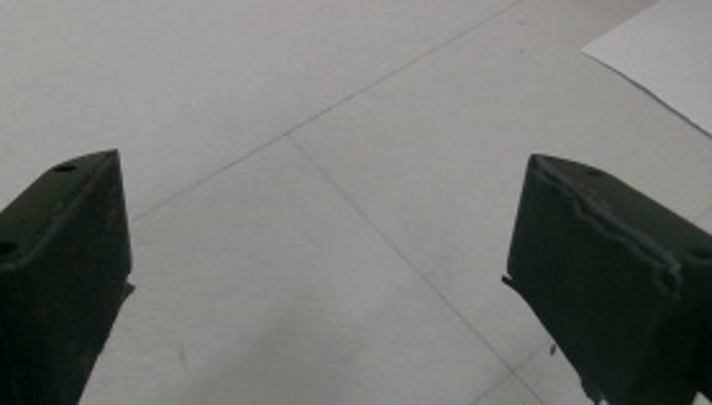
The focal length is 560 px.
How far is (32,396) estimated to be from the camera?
70 millimetres

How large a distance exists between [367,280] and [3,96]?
133 millimetres

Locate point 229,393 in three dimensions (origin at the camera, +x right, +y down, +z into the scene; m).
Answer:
(-0.029, 0.043, 0.120)

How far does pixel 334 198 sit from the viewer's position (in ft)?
0.50

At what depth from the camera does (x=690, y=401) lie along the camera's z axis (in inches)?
3.10

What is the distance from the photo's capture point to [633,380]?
3.07 inches

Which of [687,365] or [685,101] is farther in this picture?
[685,101]

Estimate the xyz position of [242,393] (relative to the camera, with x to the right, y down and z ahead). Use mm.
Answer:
(-26, 43, 121)

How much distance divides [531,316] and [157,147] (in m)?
0.11

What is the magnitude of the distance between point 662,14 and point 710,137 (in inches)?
2.16

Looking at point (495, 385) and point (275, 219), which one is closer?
point (495, 385)

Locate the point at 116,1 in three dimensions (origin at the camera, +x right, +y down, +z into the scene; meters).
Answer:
(-0.089, -0.075, 0.200)

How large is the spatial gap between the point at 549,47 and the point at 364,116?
68 mm

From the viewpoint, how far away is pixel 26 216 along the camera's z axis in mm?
76

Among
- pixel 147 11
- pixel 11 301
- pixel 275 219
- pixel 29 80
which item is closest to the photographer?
pixel 11 301

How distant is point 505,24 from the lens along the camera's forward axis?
0.20m

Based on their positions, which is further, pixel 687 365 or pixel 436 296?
pixel 436 296

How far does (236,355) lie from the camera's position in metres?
0.13

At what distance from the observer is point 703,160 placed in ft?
0.56

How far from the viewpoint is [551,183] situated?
96 millimetres

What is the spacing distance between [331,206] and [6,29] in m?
0.14

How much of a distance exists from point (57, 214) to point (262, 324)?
0.06 m

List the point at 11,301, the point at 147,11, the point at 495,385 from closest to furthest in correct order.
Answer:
the point at 11,301, the point at 495,385, the point at 147,11
